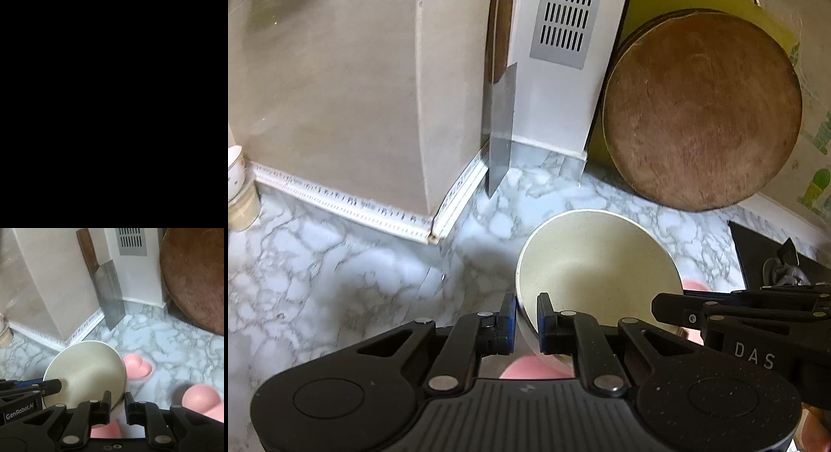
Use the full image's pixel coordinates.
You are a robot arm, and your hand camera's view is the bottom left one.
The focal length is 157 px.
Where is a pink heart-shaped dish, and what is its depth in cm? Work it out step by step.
Position in the image: (139, 368)
Edges: (135, 353), (141, 379)
Apparent span = sqrt((141 - 135)**2 + (379 - 353)**2) = 27 px
Real span ~ 6.3 cm
Depth = focal length * real span / apparent span = 157 * 6.3 / 27 = 36.6 cm
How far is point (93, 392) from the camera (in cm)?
19.5
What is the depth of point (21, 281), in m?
0.26
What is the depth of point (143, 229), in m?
0.27
